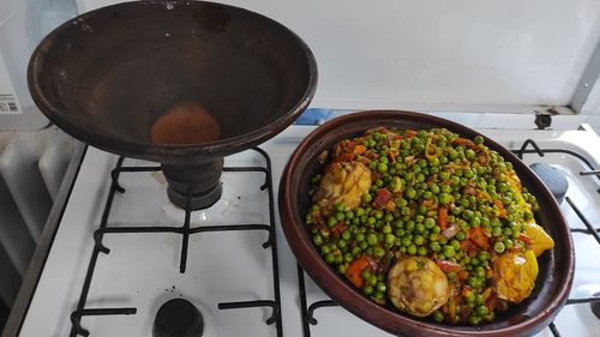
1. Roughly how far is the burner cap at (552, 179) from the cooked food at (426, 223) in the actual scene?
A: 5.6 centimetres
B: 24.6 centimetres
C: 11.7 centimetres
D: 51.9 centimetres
B: 24.6 centimetres
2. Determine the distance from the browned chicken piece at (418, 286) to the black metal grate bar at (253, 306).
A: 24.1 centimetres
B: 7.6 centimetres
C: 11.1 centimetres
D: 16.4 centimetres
D: 16.4 centimetres
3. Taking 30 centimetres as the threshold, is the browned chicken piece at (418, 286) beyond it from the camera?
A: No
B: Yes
B: Yes
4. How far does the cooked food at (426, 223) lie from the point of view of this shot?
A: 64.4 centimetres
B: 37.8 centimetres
A: 64.4 centimetres
